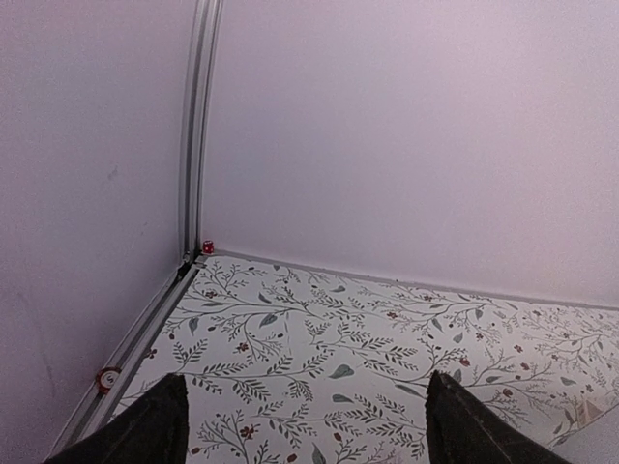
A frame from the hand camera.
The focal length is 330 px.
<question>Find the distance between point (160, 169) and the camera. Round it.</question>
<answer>~43 centimetres</answer>
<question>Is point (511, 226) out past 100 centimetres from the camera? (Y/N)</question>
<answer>N</answer>
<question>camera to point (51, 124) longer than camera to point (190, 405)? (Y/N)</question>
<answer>N</answer>
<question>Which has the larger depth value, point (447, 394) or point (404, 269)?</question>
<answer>point (404, 269)</answer>
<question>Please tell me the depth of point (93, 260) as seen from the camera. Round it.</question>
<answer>~30 centimetres</answer>
